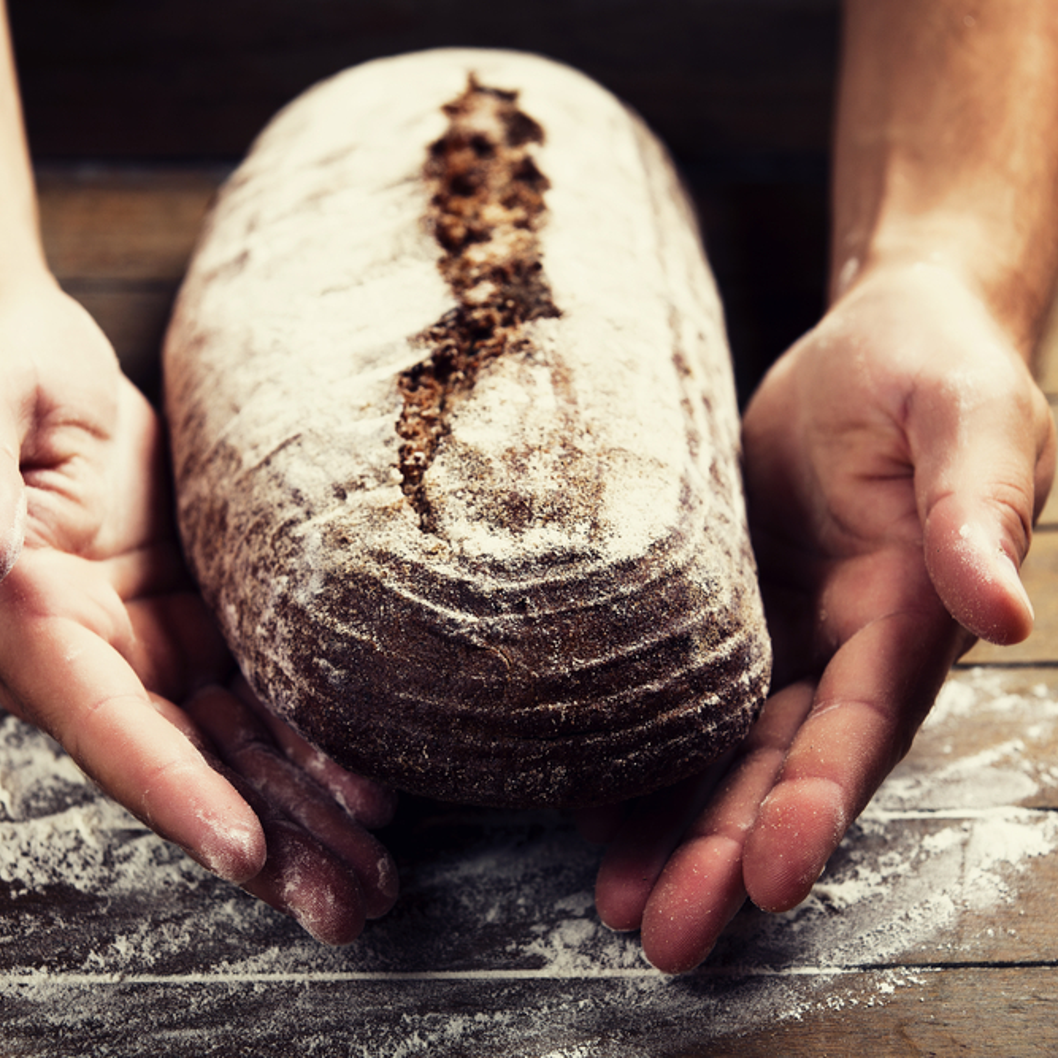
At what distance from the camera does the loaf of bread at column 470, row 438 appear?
About 356 mm.
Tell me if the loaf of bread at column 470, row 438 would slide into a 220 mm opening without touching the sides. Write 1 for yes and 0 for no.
1
